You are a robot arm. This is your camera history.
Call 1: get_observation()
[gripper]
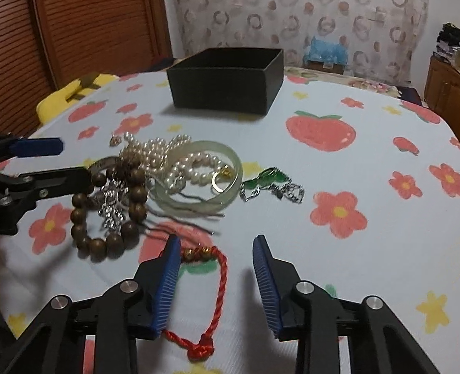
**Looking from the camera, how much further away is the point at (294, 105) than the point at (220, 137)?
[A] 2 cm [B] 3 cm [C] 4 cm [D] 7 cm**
[C]

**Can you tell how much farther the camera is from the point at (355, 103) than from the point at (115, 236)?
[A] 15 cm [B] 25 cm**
[A]

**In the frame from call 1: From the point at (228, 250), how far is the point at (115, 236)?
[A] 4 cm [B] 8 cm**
[B]

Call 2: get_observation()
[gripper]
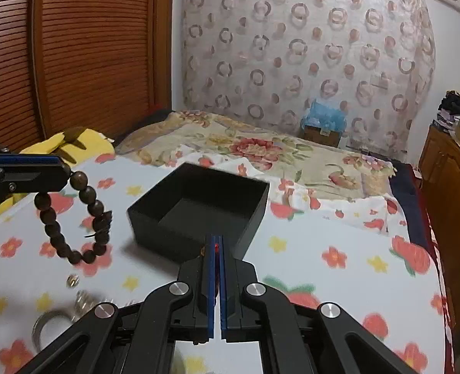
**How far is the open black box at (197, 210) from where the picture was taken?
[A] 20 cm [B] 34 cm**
[B]

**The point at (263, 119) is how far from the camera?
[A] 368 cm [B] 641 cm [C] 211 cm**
[C]

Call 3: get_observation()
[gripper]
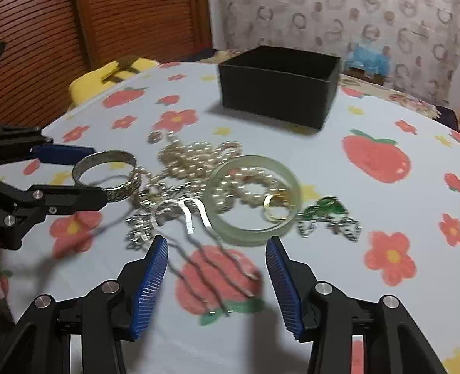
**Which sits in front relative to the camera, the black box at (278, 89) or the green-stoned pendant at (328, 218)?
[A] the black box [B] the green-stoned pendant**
[B]

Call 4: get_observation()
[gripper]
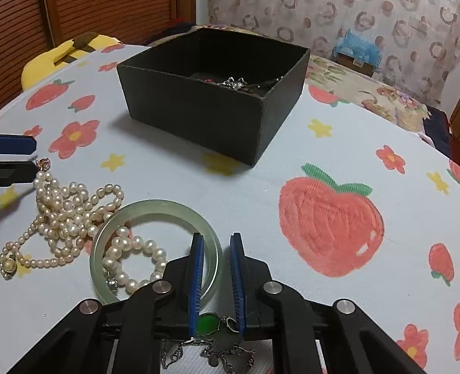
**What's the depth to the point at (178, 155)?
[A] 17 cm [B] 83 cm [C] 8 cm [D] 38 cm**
[A]

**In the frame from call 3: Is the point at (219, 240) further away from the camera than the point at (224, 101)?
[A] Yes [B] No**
[B]

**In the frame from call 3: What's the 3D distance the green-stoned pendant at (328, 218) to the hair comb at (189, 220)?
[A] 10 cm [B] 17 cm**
[A]

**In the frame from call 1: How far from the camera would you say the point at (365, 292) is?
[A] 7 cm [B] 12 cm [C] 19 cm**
[B]

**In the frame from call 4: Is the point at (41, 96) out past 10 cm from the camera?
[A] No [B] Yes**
[B]

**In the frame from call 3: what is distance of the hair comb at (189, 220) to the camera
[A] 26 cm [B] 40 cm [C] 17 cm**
[C]

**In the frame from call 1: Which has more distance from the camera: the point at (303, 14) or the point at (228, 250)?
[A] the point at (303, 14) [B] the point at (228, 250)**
[A]

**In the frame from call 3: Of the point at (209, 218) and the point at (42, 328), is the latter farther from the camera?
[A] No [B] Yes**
[A]

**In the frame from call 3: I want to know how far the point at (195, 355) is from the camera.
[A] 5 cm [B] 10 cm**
[B]

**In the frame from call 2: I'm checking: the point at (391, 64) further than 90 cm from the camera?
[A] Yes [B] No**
[A]

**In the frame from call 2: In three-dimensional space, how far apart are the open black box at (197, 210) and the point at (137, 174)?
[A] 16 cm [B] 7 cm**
[A]

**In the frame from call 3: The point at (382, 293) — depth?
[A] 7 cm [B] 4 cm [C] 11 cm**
[C]

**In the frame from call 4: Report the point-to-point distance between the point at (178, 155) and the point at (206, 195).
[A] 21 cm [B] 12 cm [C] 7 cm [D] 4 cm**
[D]

